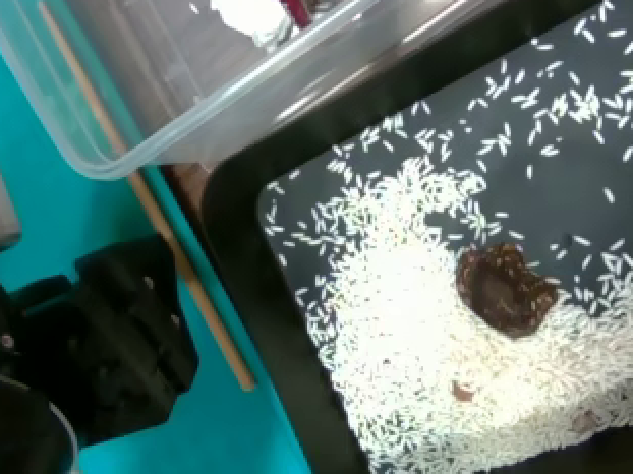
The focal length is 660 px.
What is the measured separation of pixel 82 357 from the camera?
241 mm

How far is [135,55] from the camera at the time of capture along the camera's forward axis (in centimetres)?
34.6

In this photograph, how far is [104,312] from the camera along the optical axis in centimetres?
23.8

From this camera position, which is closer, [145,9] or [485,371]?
[485,371]

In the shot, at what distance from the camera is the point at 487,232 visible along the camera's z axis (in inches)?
11.72

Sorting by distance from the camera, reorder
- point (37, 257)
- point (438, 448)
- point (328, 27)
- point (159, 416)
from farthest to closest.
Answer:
point (37, 257) → point (438, 448) → point (159, 416) → point (328, 27)

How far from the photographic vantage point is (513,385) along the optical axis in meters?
0.30

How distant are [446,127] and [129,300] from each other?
0.517ft

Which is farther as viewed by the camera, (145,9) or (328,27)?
(145,9)

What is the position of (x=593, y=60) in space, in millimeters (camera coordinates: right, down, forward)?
(113, -72, 282)

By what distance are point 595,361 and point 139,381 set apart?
19.1cm

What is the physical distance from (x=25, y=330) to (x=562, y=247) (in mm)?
221

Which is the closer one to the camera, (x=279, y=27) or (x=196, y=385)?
(x=279, y=27)

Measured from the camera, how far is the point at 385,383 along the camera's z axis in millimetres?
315

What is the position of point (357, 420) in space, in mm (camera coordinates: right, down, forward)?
(20, 90, 320)

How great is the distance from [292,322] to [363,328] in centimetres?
3.6

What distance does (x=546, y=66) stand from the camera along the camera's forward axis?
0.29 metres

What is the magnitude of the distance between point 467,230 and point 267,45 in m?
0.12

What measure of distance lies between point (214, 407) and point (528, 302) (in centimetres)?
16.7

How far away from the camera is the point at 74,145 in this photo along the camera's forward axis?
0.803 feet

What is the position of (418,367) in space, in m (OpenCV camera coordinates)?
(0.047, 0.061, 0.309)

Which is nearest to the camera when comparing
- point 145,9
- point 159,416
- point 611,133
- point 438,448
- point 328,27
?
point 328,27

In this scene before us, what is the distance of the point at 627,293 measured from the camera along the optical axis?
28.1 cm
